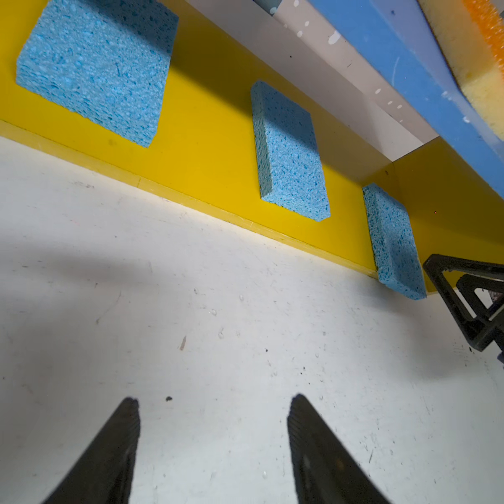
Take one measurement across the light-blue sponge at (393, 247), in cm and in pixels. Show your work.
True span ≈ 12.5 cm
Opposite edges: (379, 186), (405, 295)
Span in the image = √((405 − 379)² + (295 − 186)²) = 112 px
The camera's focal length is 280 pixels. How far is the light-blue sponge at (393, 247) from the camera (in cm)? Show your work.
Depth = focal length × true span / span in the image = 280 × 12.5 / 112 = 31.2 cm
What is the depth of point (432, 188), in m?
0.392
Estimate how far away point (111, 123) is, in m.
0.171
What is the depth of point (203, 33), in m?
0.267
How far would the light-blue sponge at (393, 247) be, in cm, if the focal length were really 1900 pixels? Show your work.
Depth = focal length × true span / span in the image = 1900 × 12.5 / 112 = 212.1 cm
